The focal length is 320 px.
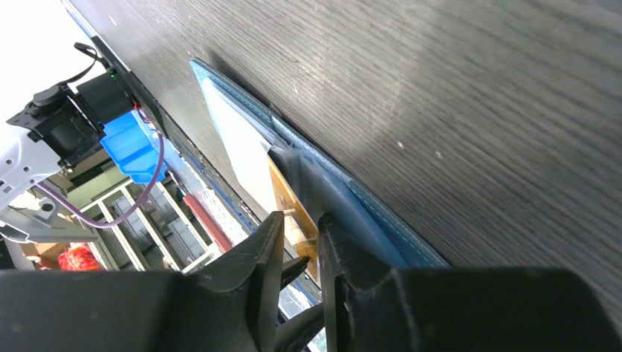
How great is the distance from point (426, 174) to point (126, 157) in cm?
97.2

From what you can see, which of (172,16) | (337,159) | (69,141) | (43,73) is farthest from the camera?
(43,73)

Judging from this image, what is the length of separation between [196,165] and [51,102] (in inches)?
7.82

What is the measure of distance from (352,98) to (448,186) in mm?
35

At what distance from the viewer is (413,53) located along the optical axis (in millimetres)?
66

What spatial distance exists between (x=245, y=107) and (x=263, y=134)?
1.5 cm

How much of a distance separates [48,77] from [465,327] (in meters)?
0.885

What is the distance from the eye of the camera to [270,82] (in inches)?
4.90

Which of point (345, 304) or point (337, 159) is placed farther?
point (337, 159)

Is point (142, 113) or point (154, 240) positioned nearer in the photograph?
point (142, 113)

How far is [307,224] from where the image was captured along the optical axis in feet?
0.456

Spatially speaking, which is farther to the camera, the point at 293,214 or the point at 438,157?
the point at 293,214

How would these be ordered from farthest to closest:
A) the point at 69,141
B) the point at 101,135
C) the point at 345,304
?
the point at 101,135 > the point at 69,141 > the point at 345,304

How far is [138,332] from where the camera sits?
0.030 metres

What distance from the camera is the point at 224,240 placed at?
0.785 meters

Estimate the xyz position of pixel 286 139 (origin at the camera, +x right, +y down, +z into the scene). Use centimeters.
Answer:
(-1.0, -1.5, 13.1)

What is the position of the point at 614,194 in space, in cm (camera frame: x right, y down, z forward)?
(4.9, 0.3, 5.2)

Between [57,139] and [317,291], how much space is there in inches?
15.07

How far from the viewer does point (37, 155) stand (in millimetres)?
390

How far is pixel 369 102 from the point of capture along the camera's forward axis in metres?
0.086

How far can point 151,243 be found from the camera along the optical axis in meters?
3.898

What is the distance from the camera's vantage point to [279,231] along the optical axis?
5.03 inches

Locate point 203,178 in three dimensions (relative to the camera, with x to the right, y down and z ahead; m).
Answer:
(-0.150, 0.004, 0.446)
